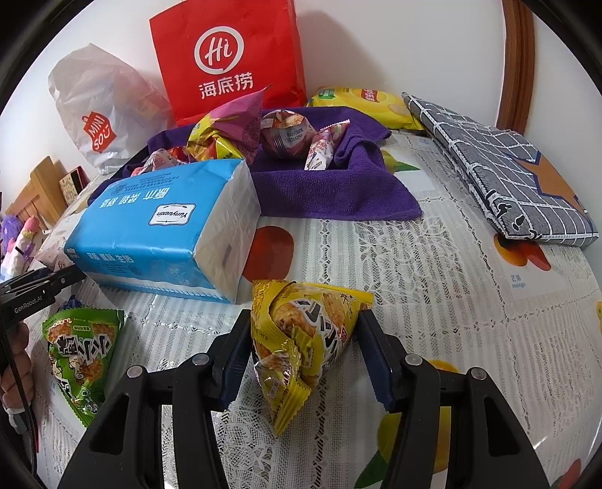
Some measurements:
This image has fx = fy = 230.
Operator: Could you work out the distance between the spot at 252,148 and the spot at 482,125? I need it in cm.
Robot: 44.9 cm
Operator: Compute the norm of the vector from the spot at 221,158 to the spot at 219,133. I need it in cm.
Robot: 2.3 cm
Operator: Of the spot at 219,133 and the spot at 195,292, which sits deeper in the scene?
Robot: the spot at 219,133
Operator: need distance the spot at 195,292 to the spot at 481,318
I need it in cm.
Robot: 17.6 cm
